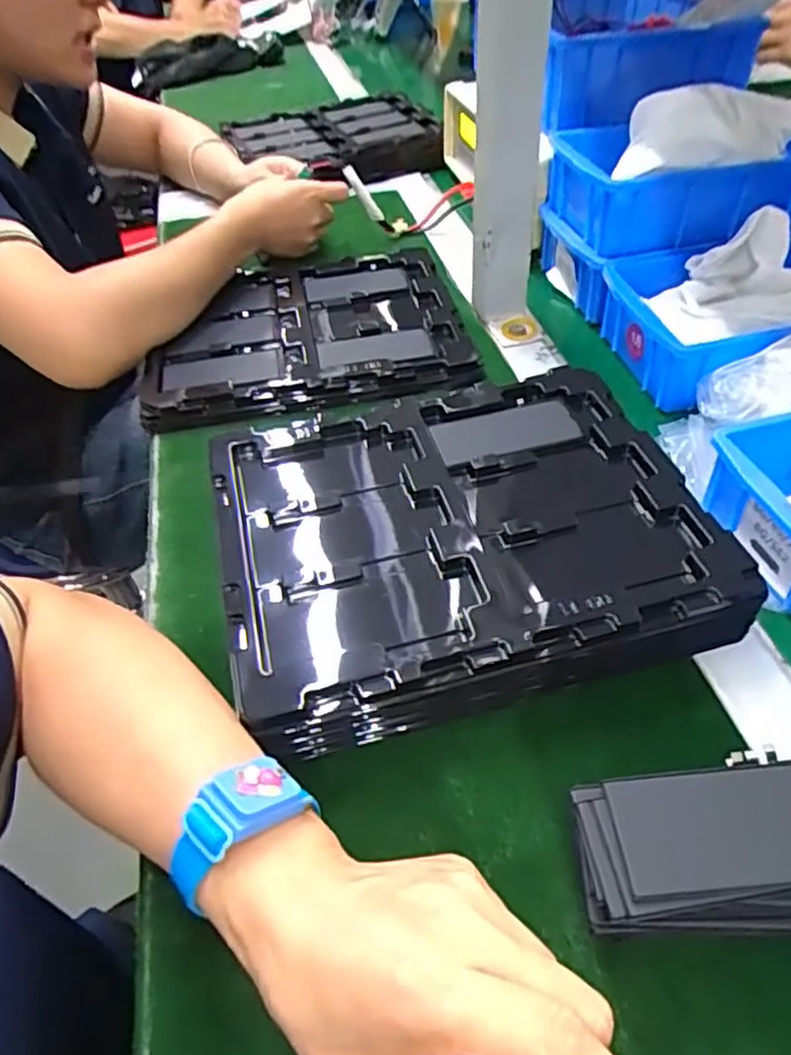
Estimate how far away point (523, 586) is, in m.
0.392
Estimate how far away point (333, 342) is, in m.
0.593
